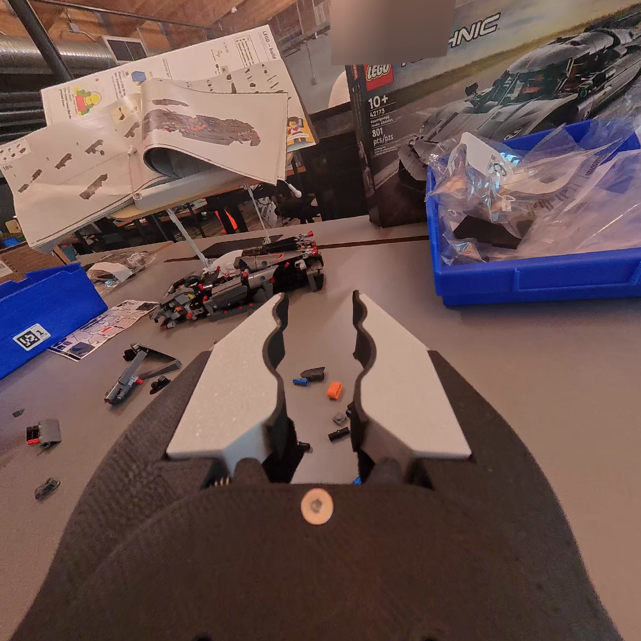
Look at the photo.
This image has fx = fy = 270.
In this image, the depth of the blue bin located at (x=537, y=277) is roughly 8.8 inches.
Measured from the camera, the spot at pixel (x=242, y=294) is 15.2 inches away.
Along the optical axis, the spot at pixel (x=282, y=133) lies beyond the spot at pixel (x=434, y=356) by 14.3 inches.
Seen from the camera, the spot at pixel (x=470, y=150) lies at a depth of 12.3 inches.
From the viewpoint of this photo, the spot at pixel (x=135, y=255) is 29.2 inches away.
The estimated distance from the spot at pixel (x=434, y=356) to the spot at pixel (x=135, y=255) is 34.4 inches.
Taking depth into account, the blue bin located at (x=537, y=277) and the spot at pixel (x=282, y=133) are 17.2 inches apart.
